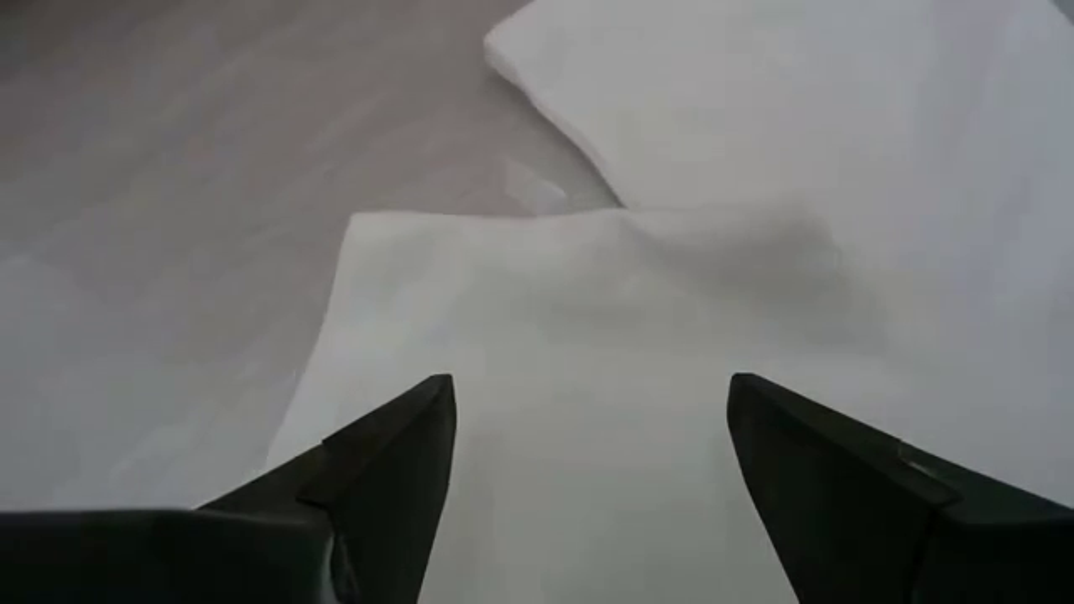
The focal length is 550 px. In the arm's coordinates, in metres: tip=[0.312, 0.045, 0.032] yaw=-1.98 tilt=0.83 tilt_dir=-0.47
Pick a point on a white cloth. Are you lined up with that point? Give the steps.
White cloth: at (573, 385)
Going straight down, the gripper lands at: (568, 450)
Gap right in the image ≈ 0.001 m
Gap up in the image ≈ 0.019 m
Image right, in the arm's axes = (cos(yaw), sin(yaw)) = (cos(-1.98), sin(-1.98)) = (-0.398, -0.917)
Image up, in the arm's axes = (-sin(yaw), cos(yaw)) = (0.917, -0.398)
Move = gap right × image right + gap up × image up = 0.001 × (-0.398, -0.917) + 0.019 × (0.917, -0.398) = (0.017, -0.008) m
Goal = tip + move = (0.312, 0.045) + (0.017, -0.008) = (0.329, 0.037) m
Distance to move = √(0.017² + (-0.008)²) = 0.019 m
Lined up (within 0.02 m)? 0.019 < 0.02, so yes
